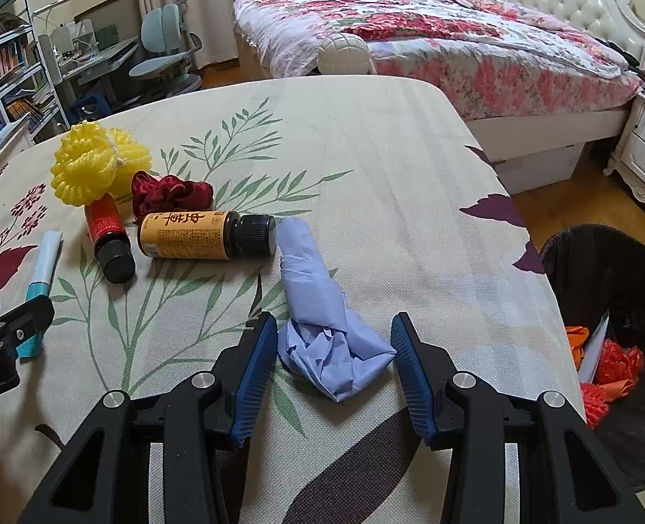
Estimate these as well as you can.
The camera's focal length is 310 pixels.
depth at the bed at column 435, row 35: 524 mm.
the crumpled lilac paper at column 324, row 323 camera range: 110 mm.
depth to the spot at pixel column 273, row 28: 662 mm.
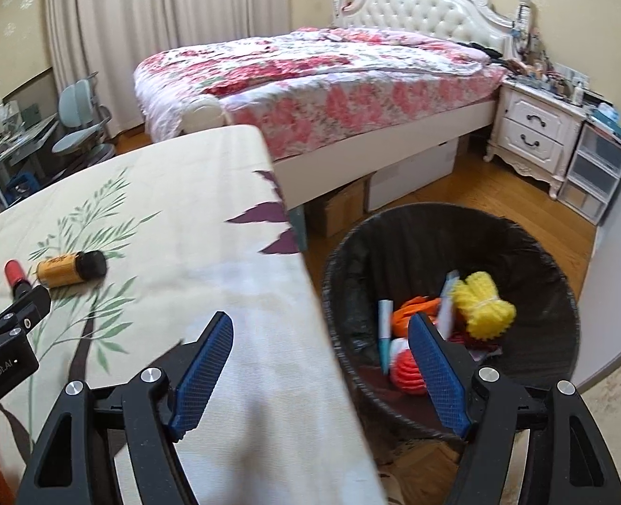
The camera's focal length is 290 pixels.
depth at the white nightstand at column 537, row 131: 1148 mm.
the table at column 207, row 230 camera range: 218 mm.
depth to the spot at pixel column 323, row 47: 1068 mm.
